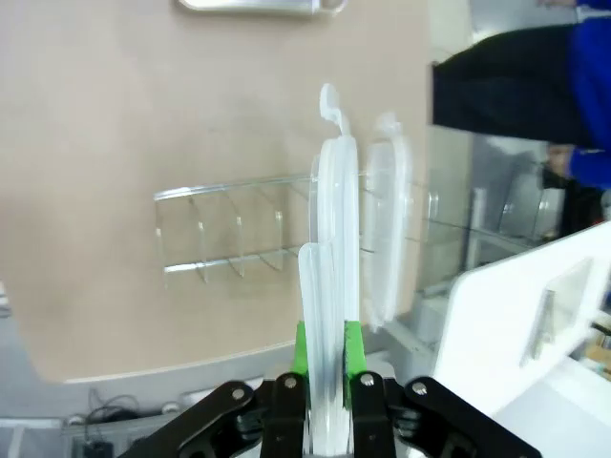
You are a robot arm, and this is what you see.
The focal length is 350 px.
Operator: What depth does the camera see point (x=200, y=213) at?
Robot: I'd say 0.381 meters.
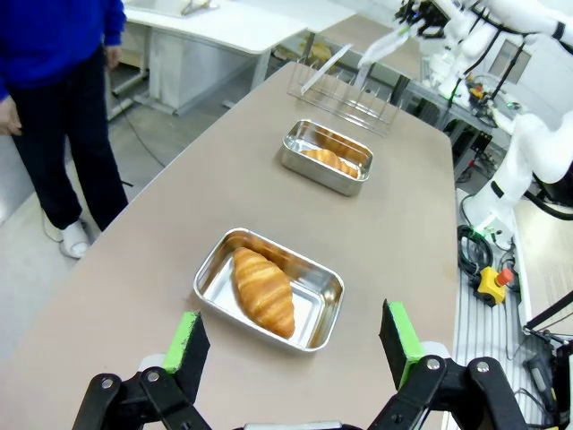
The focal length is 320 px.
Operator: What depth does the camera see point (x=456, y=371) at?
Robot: I'd say 0.099 meters.
